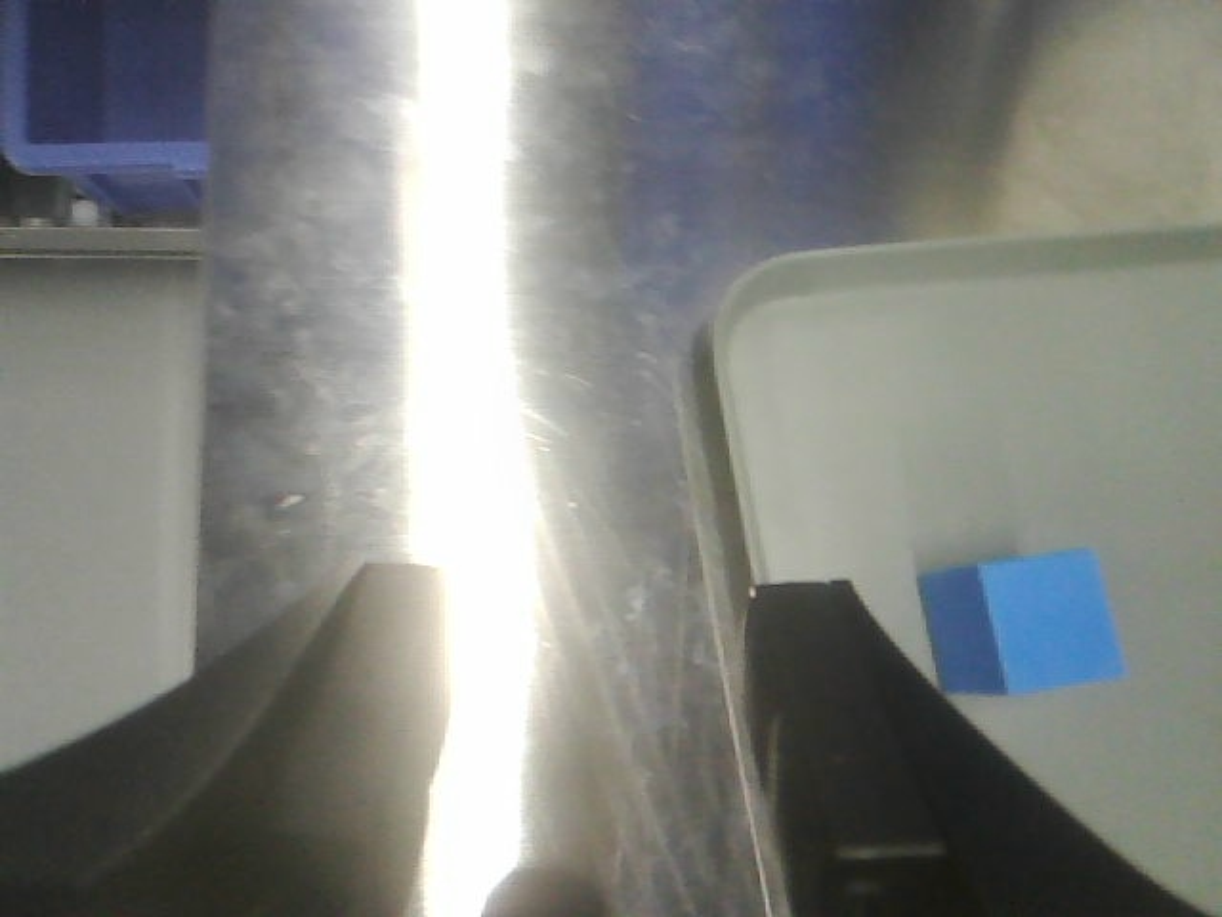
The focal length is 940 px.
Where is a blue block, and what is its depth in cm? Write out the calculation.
Pixel: (1020, 625)
Edges: (1011, 557), (1031, 689)
Apparent span = √((1031 - 1011)² + (689 - 557)²) = 134 px
Physical span ≈ 3.4 cm
Distance = focal length · physical span / apparent span = 940 · 3.4 / 134 = 23.9 cm
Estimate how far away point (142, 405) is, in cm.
106.3
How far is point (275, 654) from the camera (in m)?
0.094
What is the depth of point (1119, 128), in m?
0.348
